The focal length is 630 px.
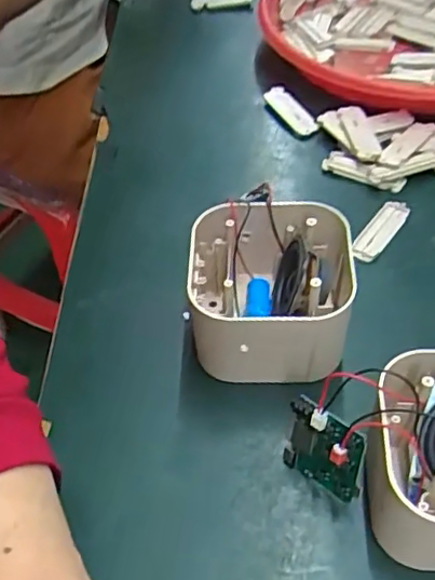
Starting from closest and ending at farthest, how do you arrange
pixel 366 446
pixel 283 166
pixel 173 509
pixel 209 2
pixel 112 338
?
1. pixel 366 446
2. pixel 173 509
3. pixel 112 338
4. pixel 283 166
5. pixel 209 2

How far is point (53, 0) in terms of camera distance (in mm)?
829

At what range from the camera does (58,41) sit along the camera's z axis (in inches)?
32.72

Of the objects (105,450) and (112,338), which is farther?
(112,338)

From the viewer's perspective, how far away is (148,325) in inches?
15.38

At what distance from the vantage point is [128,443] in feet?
1.103

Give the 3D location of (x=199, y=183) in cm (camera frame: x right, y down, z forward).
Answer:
(-1.4, -7.9, 50.1)

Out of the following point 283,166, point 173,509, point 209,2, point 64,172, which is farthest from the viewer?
point 64,172

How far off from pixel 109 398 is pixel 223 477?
0.270 ft

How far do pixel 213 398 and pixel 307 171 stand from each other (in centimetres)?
20.6

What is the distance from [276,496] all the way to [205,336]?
91 mm

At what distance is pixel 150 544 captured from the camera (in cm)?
30.0

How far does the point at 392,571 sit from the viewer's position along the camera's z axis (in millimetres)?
282

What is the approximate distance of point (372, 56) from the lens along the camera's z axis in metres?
0.584

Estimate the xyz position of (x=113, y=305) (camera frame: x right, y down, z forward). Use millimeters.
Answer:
(-66, 11, 403)

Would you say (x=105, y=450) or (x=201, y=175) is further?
(x=201, y=175)

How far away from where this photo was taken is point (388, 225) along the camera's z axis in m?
0.438

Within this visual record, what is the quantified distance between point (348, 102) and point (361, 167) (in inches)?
2.83

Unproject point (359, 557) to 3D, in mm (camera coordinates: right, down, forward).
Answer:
(68, 128, 287)

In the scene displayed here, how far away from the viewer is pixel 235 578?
0.286m

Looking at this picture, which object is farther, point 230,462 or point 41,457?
point 230,462

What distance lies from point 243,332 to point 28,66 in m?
0.638

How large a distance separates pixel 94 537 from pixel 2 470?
0.063 m
